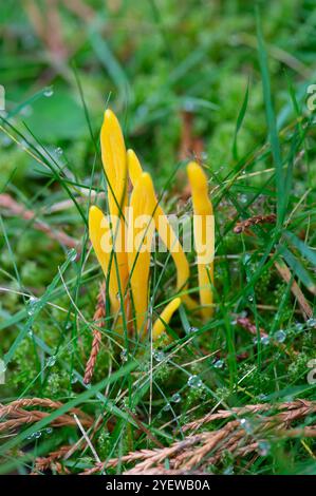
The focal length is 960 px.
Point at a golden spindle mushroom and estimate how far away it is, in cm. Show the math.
Pixel: (115, 196)
Opposite edges: (109, 110), (117, 310)
Span in pixels = √((117 − 109)² + (310 − 110)²) = 200 px
Actual span ≈ 5.4 cm
Depth = focal length × actual span ÷ span in pixels = 960 × 5.4 ÷ 200 = 25.9 cm
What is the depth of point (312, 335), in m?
0.272
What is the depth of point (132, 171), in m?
0.258
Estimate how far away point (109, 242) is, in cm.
26.1
